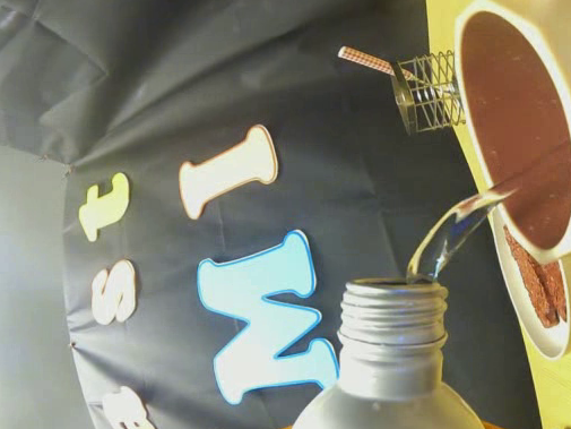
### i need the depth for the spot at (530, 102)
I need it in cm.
Around 9.1cm.

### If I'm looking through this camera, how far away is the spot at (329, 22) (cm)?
76.6cm or so.

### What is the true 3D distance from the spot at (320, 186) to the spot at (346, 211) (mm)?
That's roughly 85mm.

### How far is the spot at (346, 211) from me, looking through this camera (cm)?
Depth: 68.2cm.

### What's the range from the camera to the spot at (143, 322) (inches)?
33.7in or so.

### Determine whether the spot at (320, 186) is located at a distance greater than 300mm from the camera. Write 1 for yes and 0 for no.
1

